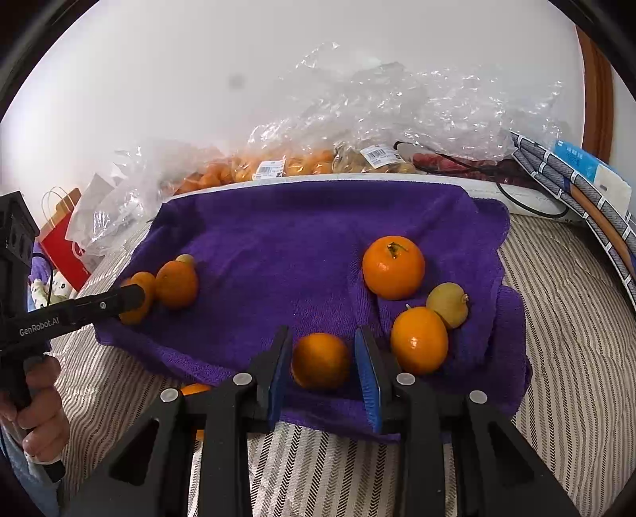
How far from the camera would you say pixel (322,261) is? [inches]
8.0in.
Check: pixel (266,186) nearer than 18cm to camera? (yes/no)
No.
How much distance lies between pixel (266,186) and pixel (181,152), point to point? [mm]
197mm.
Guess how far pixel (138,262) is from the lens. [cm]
21.3cm.
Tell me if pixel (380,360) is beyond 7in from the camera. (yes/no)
No.
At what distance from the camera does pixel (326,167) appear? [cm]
30.7cm.
